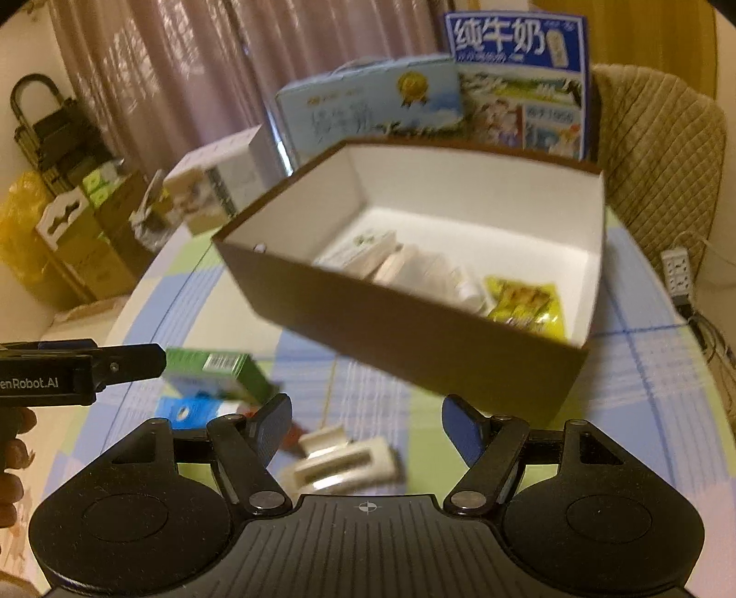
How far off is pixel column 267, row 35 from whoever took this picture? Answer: approx. 940mm
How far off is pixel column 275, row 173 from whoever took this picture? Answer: approx. 578mm
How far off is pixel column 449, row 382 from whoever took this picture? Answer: approx. 253mm
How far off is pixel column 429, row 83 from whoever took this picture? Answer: approx. 411mm
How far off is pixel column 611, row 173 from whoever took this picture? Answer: approx. 495mm
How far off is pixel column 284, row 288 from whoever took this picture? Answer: approx. 293mm
